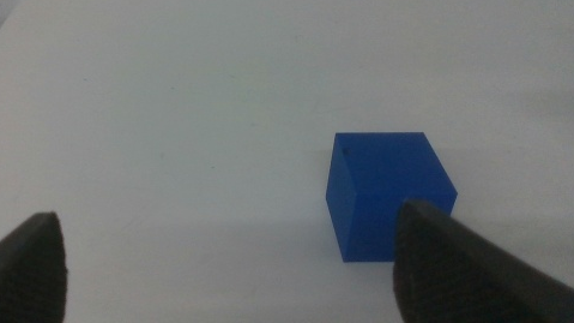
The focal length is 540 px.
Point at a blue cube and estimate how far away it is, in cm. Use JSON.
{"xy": [387, 195], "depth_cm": 26.6}
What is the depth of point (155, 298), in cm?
27.5
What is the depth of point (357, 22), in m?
0.55
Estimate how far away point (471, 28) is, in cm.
53.5
